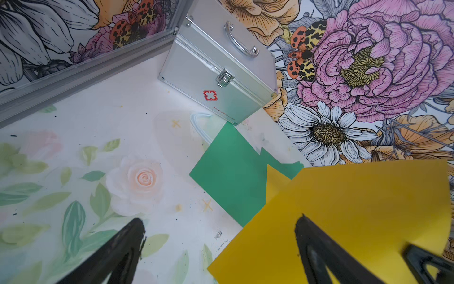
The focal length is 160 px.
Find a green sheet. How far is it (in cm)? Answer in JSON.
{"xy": [229, 172], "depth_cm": 40.7}
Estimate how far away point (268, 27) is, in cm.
47.0
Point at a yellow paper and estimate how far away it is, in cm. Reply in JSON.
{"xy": [278, 180], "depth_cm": 51.1}
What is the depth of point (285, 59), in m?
0.502
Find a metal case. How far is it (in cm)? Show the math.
Location: (220, 65)
Edge pixels: (177, 33), (276, 94)
Size in pixels = sqrt((276 - 177)**2 + (94 - 33)**2) = 116 px
Actual size ~ 24.0 cm
Depth = focal length * actual size / size in pixels = 160 * 24.0 / 116 = 33.1 cm
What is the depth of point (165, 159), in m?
0.323
